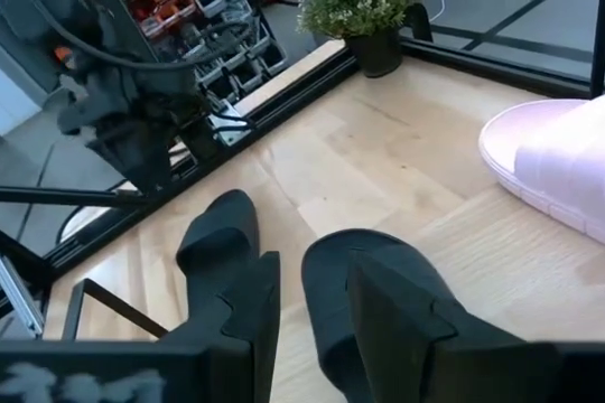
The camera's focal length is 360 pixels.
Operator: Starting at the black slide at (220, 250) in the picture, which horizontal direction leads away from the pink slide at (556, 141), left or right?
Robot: left
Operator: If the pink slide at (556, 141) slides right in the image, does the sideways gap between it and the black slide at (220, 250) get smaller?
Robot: no
